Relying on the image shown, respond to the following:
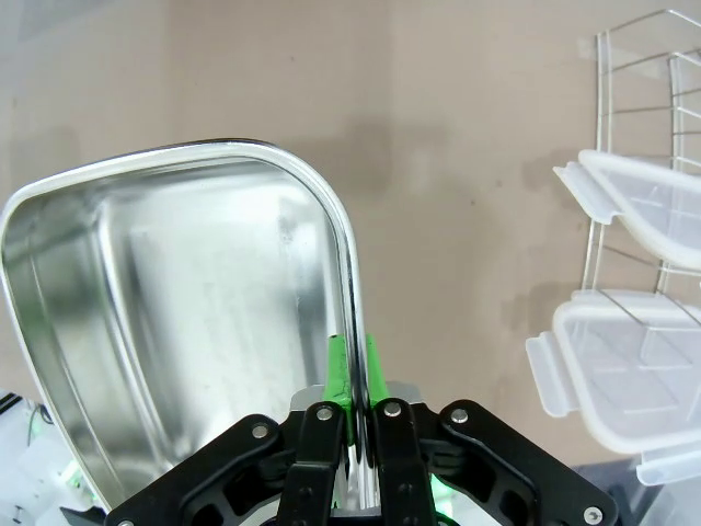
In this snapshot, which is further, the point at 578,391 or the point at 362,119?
the point at 362,119

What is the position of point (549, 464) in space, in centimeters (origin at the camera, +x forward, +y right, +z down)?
(7.7, 4.6, 4.5)

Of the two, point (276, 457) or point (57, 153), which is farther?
point (57, 153)

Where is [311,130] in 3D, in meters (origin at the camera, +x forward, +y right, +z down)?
(0.303, -0.031, -0.112)

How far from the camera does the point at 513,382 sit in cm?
34.4

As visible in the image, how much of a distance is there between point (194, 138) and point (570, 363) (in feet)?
1.12

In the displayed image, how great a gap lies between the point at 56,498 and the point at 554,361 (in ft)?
2.65

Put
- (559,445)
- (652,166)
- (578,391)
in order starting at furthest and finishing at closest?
(559,445), (652,166), (578,391)

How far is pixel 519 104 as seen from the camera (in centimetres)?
28.2

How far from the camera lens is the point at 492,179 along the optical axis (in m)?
0.30

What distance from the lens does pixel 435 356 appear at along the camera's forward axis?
1.128ft

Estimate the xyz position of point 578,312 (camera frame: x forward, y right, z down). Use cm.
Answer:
(26.9, 17.4, 3.2)

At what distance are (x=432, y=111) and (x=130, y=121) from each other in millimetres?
268

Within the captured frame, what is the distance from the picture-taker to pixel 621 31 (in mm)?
249

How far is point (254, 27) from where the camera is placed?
28.3 centimetres

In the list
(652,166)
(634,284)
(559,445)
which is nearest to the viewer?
(652,166)

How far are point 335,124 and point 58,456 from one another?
73.7 centimetres

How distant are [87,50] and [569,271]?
1.672 feet

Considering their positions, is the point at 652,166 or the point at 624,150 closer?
the point at 652,166

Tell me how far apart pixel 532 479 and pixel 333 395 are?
0.06 m

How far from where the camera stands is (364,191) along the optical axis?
312mm

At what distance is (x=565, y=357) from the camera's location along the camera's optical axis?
23.2 cm

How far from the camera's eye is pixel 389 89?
28.9 centimetres
